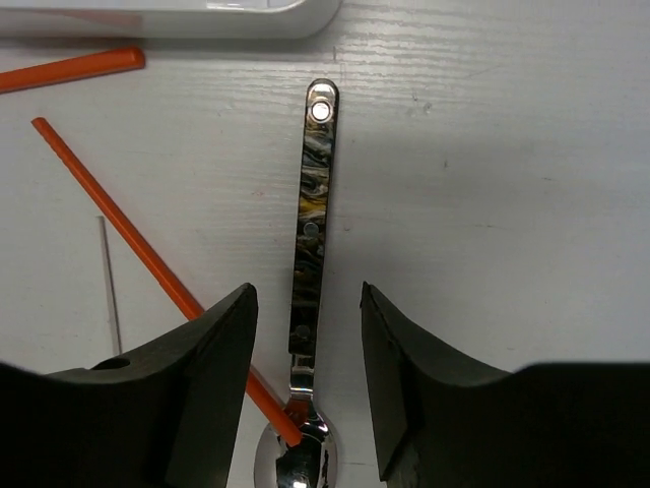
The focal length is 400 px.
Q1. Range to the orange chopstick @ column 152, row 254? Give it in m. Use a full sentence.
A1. Relative to the camera, the orange chopstick @ column 152, row 254 sits at a depth of 0.180 m.

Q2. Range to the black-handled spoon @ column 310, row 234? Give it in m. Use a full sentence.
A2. Relative to the camera, the black-handled spoon @ column 310, row 234 sits at a depth of 0.163 m.

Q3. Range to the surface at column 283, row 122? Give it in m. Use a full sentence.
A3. Relative to the camera, the surface at column 283, row 122 sits at a depth of 0.160 m.

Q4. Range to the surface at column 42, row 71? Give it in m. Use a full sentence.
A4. Relative to the camera, the surface at column 42, row 71 sits at a depth of 0.158 m.

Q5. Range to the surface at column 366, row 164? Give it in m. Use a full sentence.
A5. Relative to the camera, the surface at column 366, row 164 sits at a depth of 0.162 m.

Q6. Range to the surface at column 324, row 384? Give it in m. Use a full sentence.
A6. Relative to the camera, the surface at column 324, row 384 sits at a depth of 0.196 m.

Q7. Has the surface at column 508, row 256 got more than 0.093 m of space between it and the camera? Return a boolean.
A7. True

